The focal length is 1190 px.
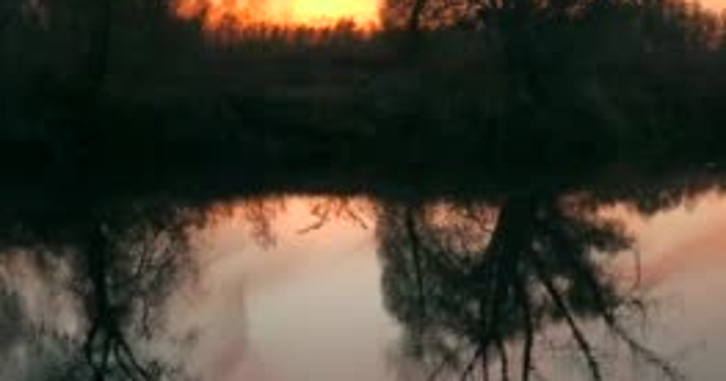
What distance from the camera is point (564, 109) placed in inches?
1281

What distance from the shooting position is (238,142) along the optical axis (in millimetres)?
30218

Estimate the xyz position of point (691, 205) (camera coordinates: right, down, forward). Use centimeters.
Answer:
(602, 27, 2189)

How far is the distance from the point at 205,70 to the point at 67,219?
1315 cm

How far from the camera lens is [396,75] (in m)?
32.8

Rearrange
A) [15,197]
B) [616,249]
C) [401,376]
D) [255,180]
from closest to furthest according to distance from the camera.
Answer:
[401,376]
[616,249]
[15,197]
[255,180]

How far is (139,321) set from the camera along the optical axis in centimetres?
1144

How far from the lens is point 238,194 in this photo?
23.7 m

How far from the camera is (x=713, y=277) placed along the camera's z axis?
46.6 feet

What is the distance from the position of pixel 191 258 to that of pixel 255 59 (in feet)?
62.2

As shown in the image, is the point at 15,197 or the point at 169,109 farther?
the point at 169,109

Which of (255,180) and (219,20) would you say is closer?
(255,180)

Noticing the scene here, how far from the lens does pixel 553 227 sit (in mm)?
17944

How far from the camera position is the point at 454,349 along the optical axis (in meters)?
10.1

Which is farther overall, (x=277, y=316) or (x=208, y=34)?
(x=208, y=34)

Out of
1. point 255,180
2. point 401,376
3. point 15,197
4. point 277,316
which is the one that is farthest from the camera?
point 255,180

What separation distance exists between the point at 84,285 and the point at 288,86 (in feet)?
63.4

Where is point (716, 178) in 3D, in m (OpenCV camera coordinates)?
(8.10, -0.29, 27.32)

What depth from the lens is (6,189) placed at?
23725 millimetres

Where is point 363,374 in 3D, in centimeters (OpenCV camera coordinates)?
(0, 143, 945)

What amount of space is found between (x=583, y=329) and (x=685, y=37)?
125 ft

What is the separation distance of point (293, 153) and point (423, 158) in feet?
11.1

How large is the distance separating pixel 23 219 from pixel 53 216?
0.52m
